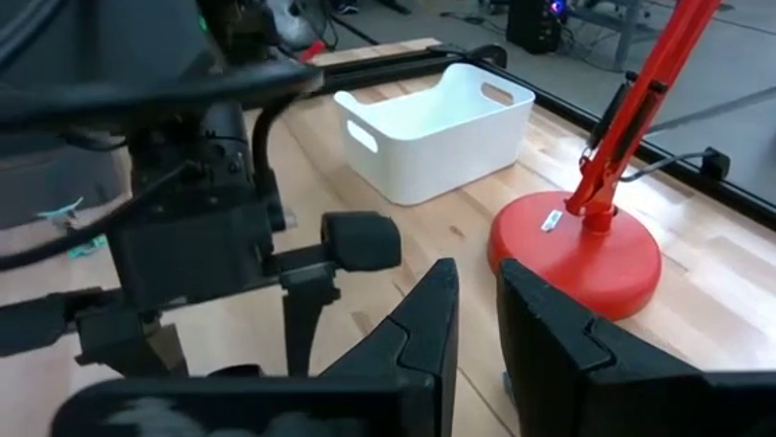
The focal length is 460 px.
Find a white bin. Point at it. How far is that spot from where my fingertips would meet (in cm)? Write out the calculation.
Where the fingertips would meet: at (486, 283), depth ≈ 10.9 cm
White bin: at (434, 138), depth ≈ 43.0 cm
Ahead = object depth − fingertip depth = 43.0 − 10.9 = 32.1 cm
Right of the fingertips ≈ -1.8 cm
Down from the fingertips ≈ -8.2 cm
Straight-line distance = √(ahead² + right² + down²) = √(32.1² + (-1.8)² + (-8.2)²) = 33.2 cm
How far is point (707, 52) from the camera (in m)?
3.789
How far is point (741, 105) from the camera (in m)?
2.925
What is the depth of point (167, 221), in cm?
16.7
